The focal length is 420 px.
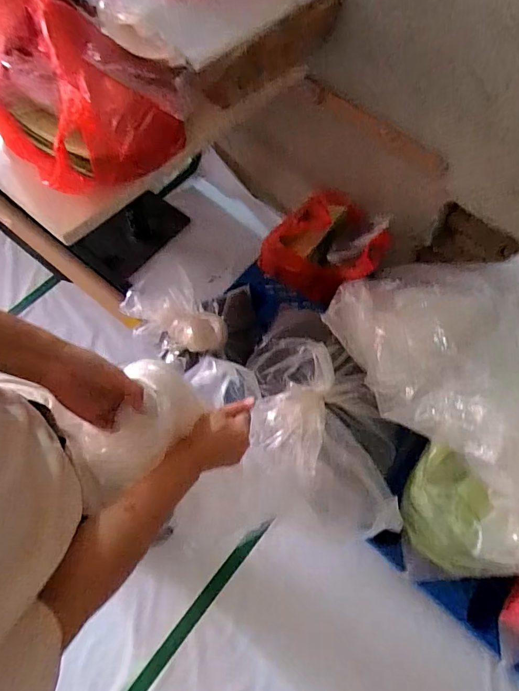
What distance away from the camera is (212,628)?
124.9 cm

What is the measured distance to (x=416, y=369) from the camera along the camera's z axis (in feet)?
3.295

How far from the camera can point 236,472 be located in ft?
3.609

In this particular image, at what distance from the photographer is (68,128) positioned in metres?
0.746

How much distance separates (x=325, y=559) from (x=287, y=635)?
0.244 m

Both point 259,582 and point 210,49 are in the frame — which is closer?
point 210,49

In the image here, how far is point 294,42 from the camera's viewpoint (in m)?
0.851

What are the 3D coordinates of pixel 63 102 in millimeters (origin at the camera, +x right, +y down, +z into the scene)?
(-348, -431, 741)

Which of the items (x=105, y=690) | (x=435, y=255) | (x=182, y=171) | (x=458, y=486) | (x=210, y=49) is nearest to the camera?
(x=210, y=49)

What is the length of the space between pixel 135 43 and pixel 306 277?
78.2 cm

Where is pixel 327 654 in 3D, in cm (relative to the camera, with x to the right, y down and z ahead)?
(20.1, 91.8, 122.8)

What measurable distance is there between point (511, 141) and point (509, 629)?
4.253ft

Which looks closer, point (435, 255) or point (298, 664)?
point (298, 664)

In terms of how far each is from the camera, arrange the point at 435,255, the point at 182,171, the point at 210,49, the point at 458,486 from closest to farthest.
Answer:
the point at 210,49
the point at 458,486
the point at 435,255
the point at 182,171

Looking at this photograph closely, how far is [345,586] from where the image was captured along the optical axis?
1298 millimetres

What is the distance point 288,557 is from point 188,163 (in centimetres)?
150.0

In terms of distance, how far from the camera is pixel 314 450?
108.8 cm

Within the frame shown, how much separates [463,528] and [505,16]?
1.158 m

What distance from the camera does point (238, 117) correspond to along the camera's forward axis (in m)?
1.011

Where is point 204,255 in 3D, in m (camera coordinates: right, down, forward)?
(-0.226, -0.366, 1.700)

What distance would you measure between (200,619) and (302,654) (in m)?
0.318

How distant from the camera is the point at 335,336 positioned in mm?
1221

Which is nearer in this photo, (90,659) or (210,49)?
(210,49)
